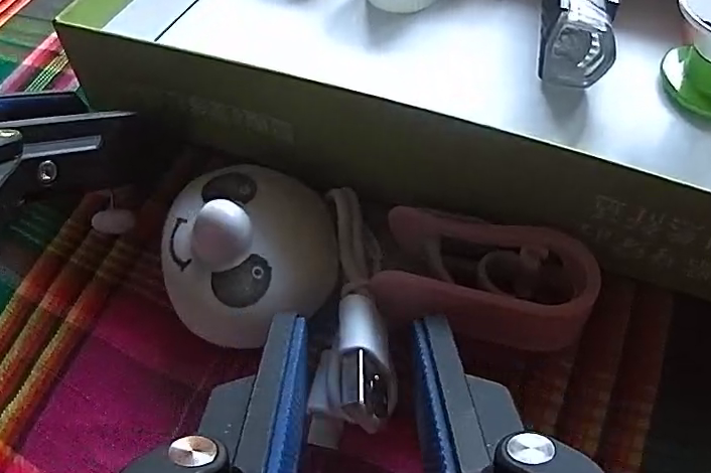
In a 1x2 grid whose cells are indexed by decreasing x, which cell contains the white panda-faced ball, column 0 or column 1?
Column 1.
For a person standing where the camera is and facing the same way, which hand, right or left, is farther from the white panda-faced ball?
Right.
